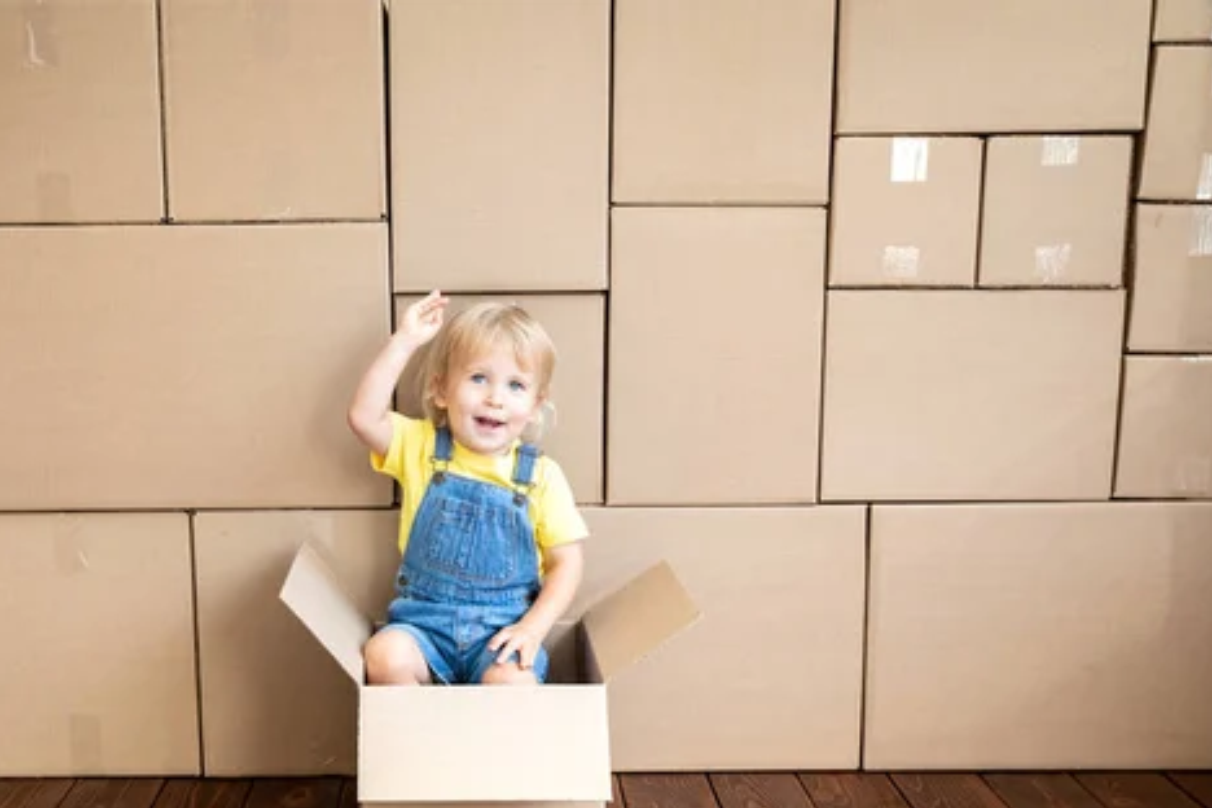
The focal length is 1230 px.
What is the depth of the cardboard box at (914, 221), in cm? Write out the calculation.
Edge pixels: (831, 212), (979, 212)
Actual size ≈ 21.8 cm
Size in pixels = 979 − 831 = 148 px
Depth = focal length × actual size ÷ size in pixels = 1230 × 21.8 ÷ 148 = 181.2 cm
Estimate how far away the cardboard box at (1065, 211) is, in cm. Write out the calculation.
Edge pixels: (982, 211), (1128, 211)
Actual size ≈ 21.5 cm
Size in pixels = 1128 − 982 = 146 px
Depth = focal length × actual size ÷ size in pixels = 1230 × 21.5 ÷ 146 = 181.1 cm
